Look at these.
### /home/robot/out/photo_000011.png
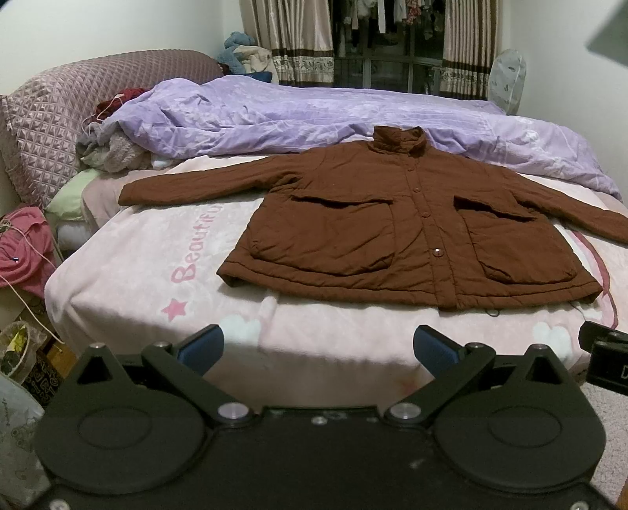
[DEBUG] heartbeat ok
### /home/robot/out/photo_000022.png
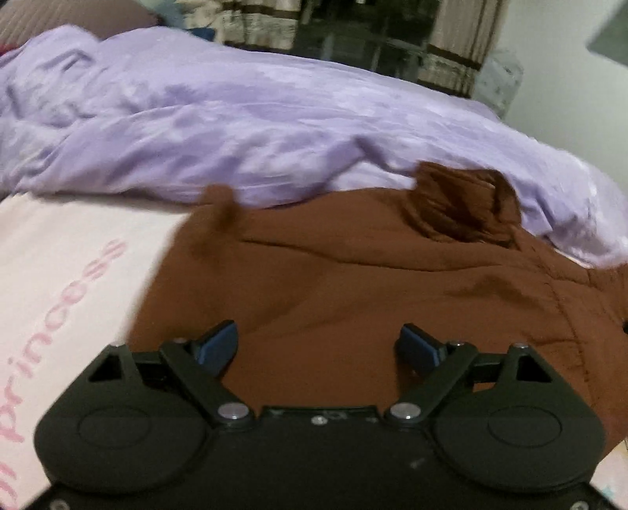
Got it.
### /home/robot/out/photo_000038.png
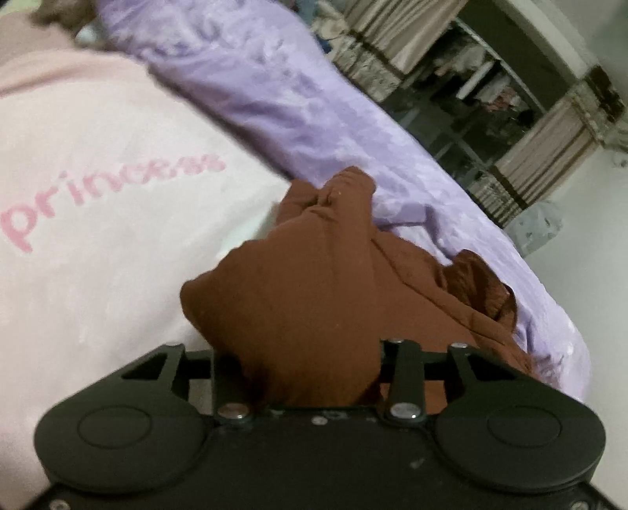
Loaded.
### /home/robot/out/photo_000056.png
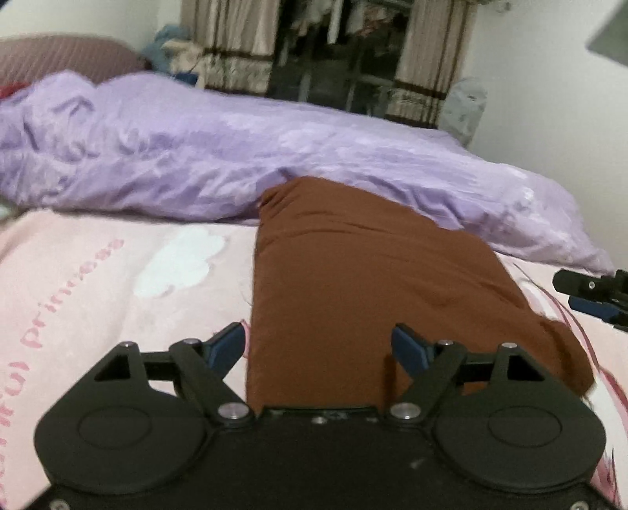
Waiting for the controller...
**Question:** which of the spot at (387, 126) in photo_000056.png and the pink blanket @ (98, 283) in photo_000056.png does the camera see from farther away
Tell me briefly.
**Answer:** It's the spot at (387, 126) in photo_000056.png.

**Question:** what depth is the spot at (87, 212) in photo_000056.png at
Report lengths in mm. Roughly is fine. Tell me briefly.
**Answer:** Somewhere near 371 mm.

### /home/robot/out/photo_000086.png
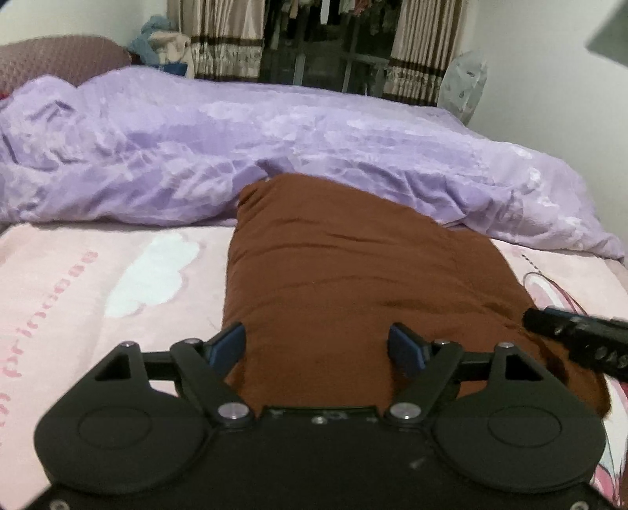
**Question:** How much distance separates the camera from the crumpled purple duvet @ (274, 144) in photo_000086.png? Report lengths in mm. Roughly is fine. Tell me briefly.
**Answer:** Roughly 523 mm.

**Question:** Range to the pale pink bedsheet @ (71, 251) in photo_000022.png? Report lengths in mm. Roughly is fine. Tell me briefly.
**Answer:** Depth: 202 mm.

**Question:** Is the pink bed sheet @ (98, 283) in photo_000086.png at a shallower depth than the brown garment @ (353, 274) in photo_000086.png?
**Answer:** no

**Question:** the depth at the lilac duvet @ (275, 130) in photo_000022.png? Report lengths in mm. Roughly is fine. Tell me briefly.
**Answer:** The lilac duvet @ (275, 130) in photo_000022.png sits about 321 mm away.

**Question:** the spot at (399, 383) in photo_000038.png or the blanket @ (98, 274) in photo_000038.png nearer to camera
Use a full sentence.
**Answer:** The spot at (399, 383) in photo_000038.png is closer to the camera.

